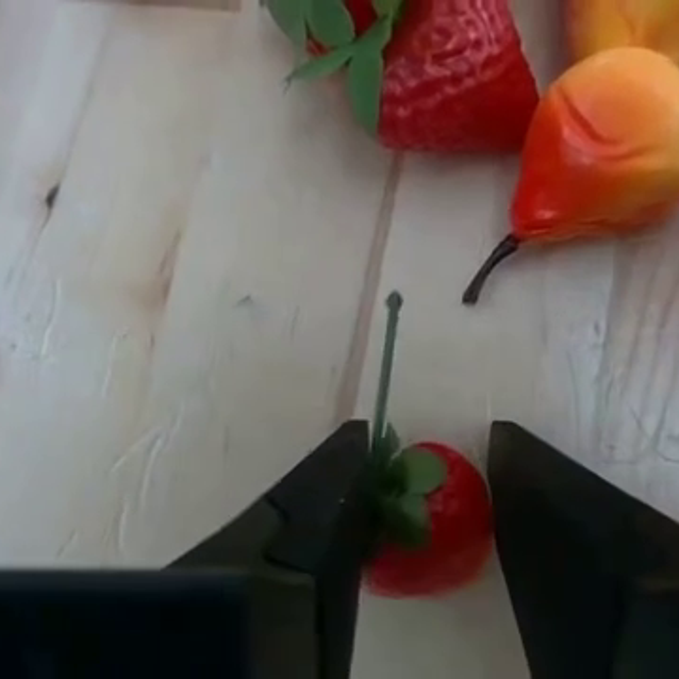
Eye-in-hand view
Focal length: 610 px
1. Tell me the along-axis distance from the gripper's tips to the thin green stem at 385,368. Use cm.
1.3 cm or so.
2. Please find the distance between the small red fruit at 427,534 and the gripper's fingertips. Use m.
Around 0.018 m, I'd say.
